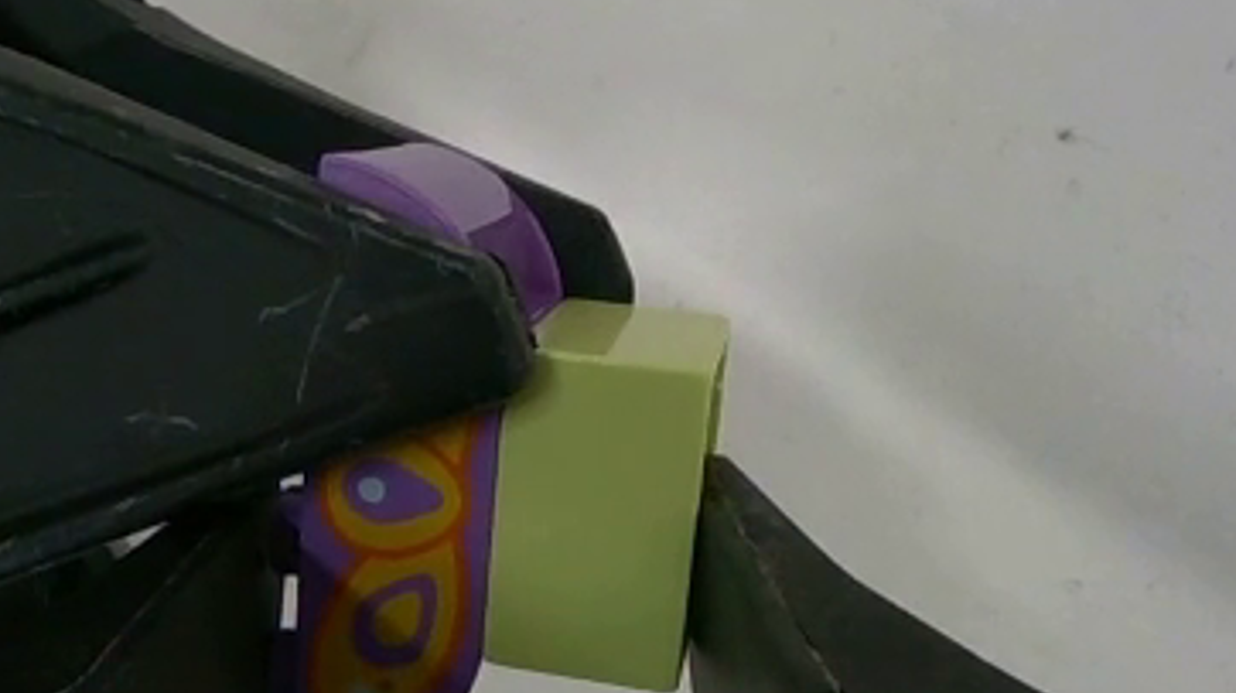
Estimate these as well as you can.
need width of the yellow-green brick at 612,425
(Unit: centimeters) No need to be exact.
2 centimeters

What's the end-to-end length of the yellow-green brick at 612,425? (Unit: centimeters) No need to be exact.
4 centimeters

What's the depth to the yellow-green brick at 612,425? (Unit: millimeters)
124 millimeters

